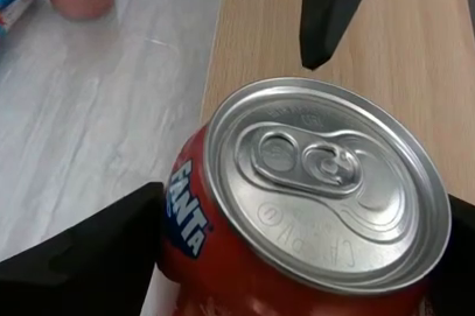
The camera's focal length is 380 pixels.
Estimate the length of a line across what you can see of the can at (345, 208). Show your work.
Actual span ~ 6.3 cm
Endpoints: (166, 208), (448, 208)
Apparent span = 448 - 166 = 282 px
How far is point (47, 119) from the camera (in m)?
0.348
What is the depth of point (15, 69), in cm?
35.9
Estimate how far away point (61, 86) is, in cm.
36.3
